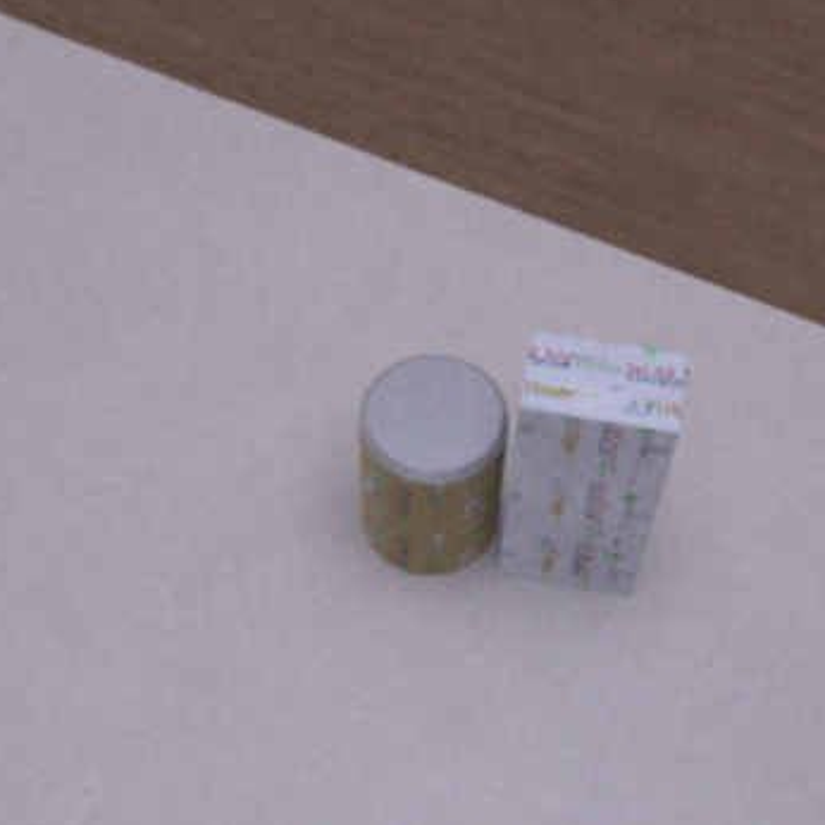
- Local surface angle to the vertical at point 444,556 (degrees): 0 degrees
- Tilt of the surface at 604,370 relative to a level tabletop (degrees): 0 degrees
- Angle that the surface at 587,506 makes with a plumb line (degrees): 0 degrees
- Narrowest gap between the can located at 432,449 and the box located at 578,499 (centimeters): 0.5 cm
